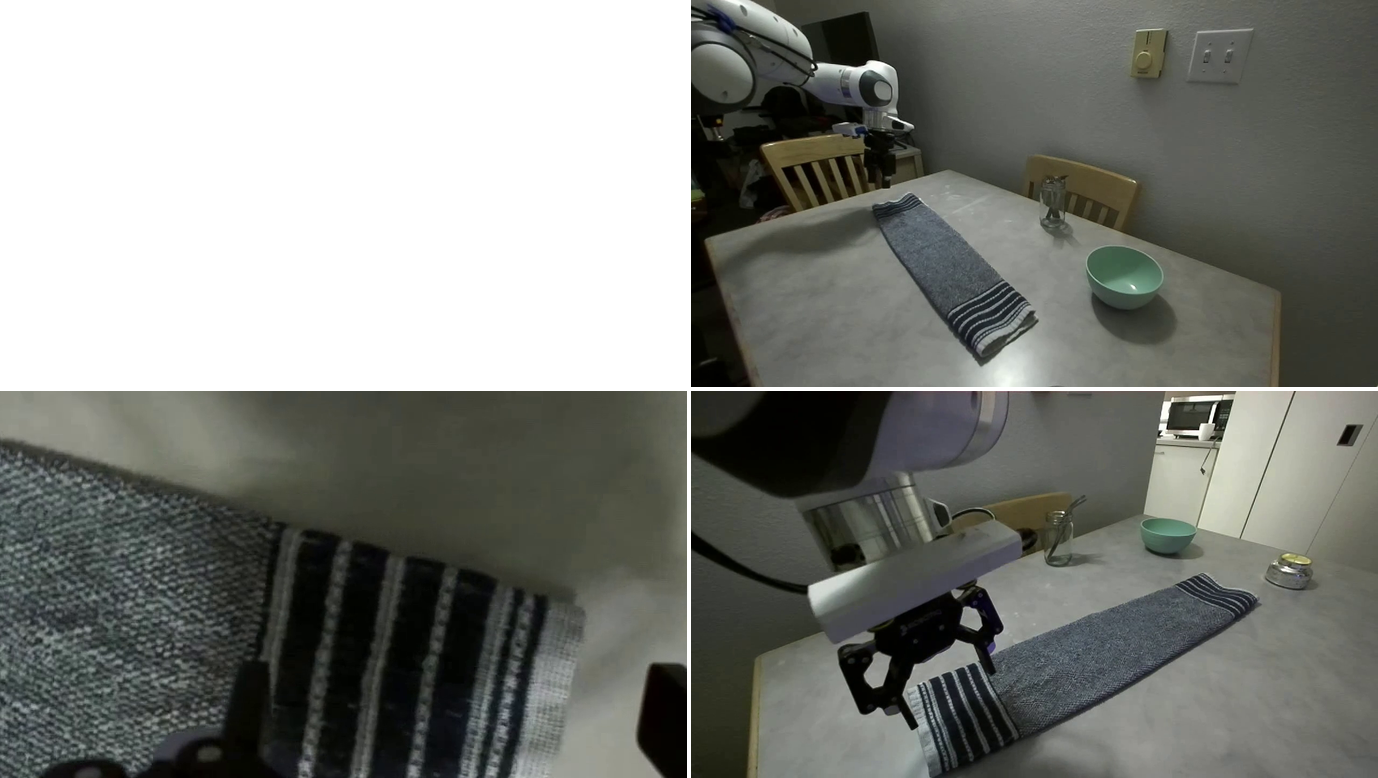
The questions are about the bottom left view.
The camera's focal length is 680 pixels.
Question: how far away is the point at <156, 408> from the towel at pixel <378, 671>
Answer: 12.8 cm.

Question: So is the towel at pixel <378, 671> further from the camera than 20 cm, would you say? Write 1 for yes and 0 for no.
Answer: 1

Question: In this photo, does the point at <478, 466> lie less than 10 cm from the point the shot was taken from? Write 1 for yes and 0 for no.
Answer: 0

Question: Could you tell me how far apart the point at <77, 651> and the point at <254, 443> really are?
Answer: 10.1 cm.

